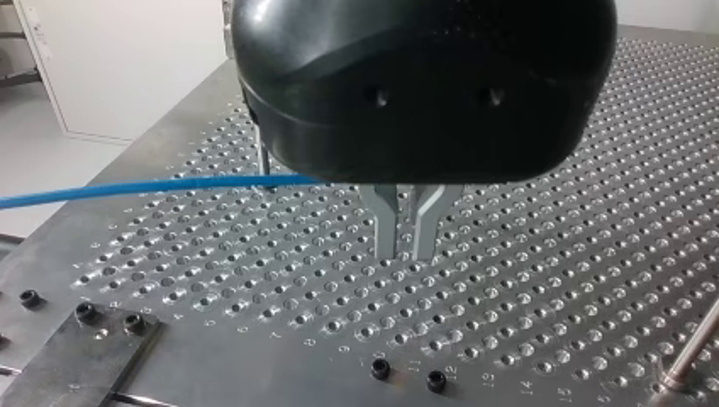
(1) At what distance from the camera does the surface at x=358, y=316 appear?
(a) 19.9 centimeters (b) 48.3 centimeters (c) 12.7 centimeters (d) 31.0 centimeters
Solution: d
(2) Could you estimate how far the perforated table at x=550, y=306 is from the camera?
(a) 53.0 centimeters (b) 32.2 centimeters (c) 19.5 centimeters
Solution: b
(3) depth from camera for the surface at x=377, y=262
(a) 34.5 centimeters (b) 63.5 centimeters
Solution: a
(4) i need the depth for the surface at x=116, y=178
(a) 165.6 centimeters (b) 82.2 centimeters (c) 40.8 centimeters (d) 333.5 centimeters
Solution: c
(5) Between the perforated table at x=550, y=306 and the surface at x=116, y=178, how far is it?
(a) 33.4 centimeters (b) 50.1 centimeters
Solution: a
